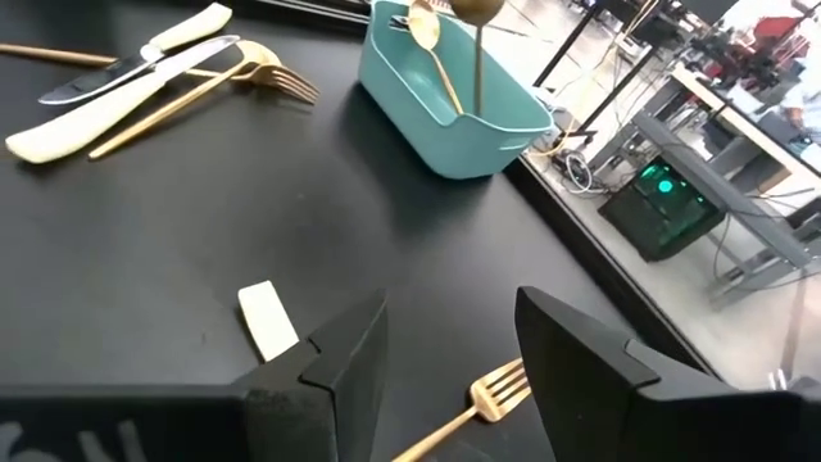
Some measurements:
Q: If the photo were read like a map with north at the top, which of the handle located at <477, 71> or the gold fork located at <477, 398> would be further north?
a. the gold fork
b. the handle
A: b
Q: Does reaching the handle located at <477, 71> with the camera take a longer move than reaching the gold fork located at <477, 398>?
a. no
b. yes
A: b
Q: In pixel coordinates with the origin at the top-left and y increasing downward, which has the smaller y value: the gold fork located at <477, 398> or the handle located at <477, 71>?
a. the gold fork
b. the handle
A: b
